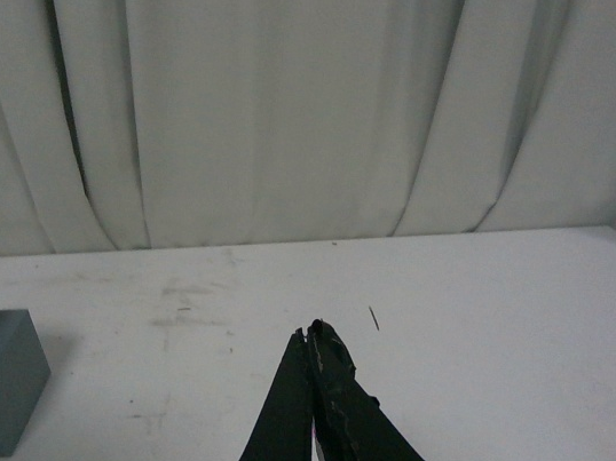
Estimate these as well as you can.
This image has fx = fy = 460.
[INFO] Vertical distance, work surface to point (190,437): 0.000m
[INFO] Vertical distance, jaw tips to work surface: 0.258m
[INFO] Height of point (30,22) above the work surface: 0.294m
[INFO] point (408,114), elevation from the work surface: 0.184m
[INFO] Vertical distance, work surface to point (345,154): 0.138m
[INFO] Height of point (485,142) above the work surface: 0.148m
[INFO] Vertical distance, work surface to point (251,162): 0.132m
